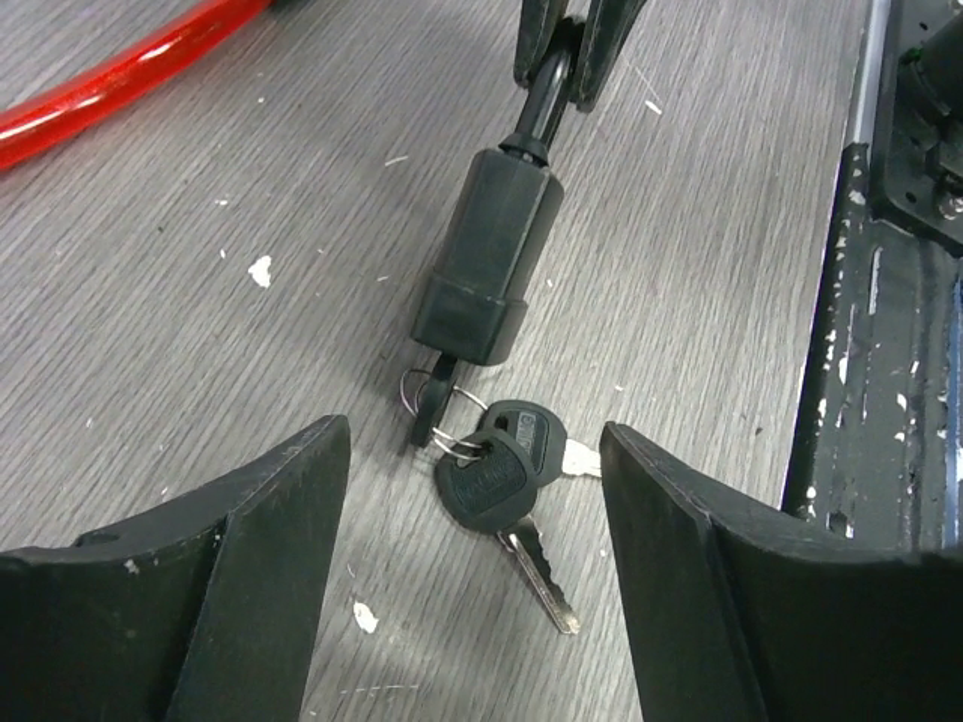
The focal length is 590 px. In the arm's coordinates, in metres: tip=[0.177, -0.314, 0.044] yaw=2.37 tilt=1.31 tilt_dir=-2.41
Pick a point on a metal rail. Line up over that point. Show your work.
Metal rail: at (903, 301)
Spot straight below the gripper: (451, 458)
Offset right in the image ≈ 0.204 m
Offset up in the image ≈ 0.087 m
Image right, in the arm's axes = (cos(yaw), sin(yaw)) = (cos(2.37), sin(2.37)) = (-0.717, 0.697)
Image up, in the arm's axes = (-sin(yaw), cos(yaw)) = (-0.697, -0.717)
Move = offset right × image right + offset up × image up = 0.204 × (-0.717, 0.697) + 0.087 × (-0.697, -0.717) = (-0.207, 0.080) m
New position = tip + move = (0.177, -0.314) + (-0.207, 0.080) = (-0.030, -0.234) m
Distance to move = √((-0.207)² + 0.080²) = 0.222 m
Already lined up (within 0.02 m)? 0.222 ≥ 0.02, so no
